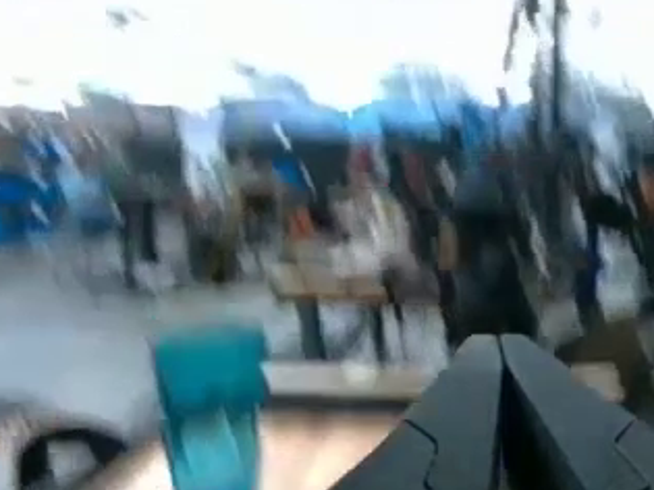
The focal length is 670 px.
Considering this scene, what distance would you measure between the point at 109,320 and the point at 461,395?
224.64 inches

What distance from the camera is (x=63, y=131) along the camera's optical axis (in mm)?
5722

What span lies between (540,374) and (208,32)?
506.2cm

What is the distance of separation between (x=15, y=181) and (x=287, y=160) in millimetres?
2275

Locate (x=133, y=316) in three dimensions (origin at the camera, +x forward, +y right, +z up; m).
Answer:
(5.483, -1.444, -0.552)

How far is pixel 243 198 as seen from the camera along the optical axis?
543.6cm

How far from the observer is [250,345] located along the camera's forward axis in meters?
0.55

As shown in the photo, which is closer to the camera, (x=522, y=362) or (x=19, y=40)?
(x=522, y=362)

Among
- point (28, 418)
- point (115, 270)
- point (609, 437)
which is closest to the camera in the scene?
point (609, 437)

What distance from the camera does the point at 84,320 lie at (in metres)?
5.55

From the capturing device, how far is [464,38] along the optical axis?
4.19 m

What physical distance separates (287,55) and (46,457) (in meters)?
4.34

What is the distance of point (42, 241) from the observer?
5.99 metres

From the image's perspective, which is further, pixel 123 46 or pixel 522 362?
pixel 123 46

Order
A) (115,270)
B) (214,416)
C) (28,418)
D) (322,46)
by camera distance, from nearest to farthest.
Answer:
1. (214,416)
2. (28,418)
3. (322,46)
4. (115,270)

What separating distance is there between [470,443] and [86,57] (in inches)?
217.75

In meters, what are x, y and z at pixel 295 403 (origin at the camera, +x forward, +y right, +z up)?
(0.834, -0.034, -0.193)

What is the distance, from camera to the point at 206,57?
5.00 m

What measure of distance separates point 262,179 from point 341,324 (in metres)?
3.15

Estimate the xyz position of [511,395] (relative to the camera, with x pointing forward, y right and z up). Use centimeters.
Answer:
(8.4, 2.4, -2.0)

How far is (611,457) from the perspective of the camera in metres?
0.06

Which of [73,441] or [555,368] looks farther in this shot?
[73,441]

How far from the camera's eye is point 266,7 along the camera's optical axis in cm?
467.2
